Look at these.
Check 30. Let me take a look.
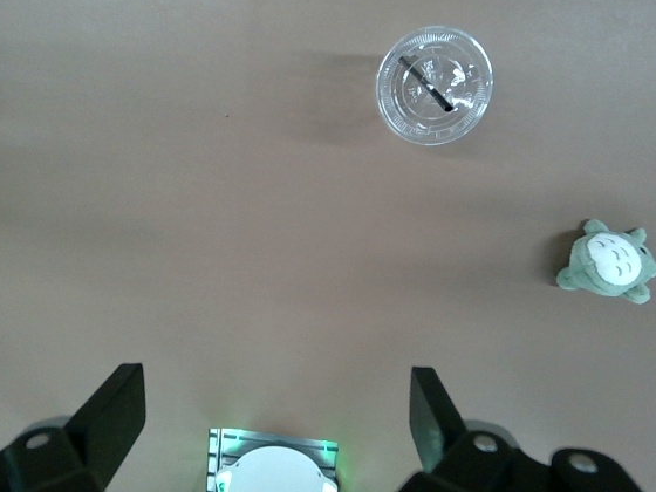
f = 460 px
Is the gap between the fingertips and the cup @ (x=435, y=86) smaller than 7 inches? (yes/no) no
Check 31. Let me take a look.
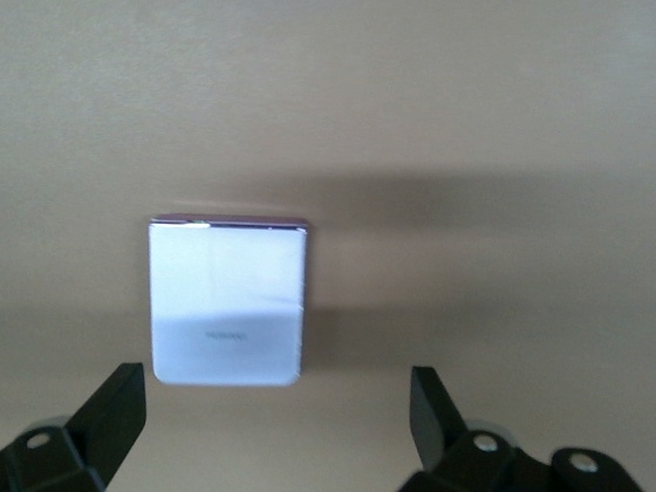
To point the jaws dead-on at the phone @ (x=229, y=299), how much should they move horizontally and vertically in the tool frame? Adjust 1.2 inches to the left and 0.3 inches up.
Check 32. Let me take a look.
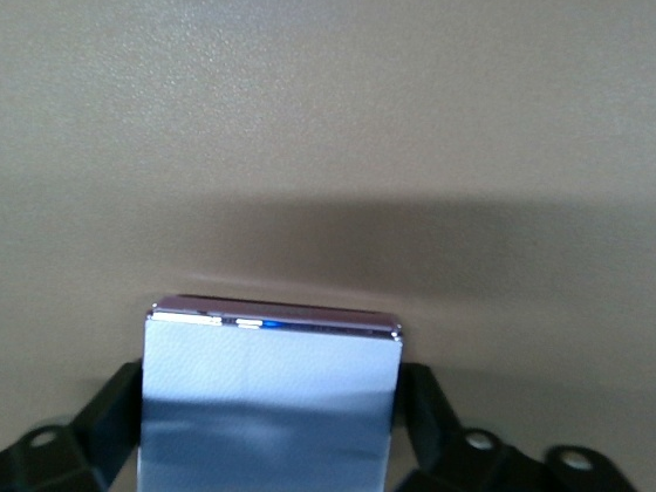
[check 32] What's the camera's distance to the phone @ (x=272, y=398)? Roughly 5.3 inches from the viewpoint.
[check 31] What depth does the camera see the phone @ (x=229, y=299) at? Approximately 9.0 inches.
